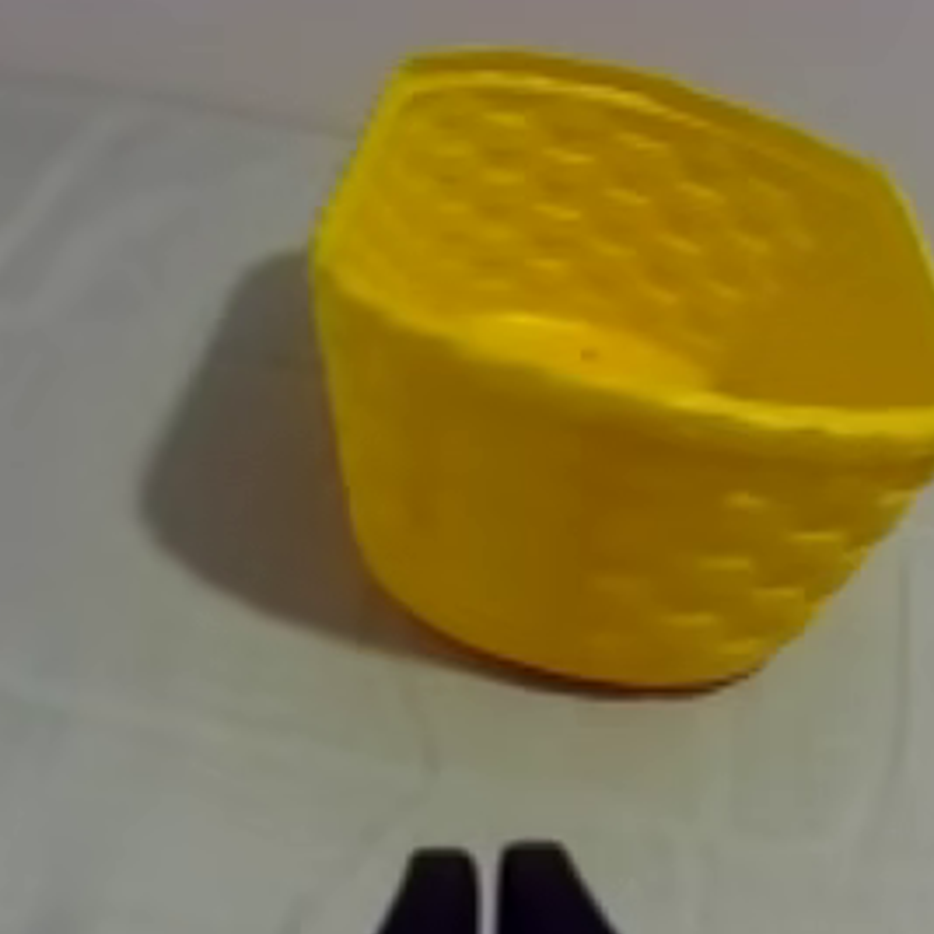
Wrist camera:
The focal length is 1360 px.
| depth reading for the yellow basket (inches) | 13 |
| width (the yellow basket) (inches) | 6 |
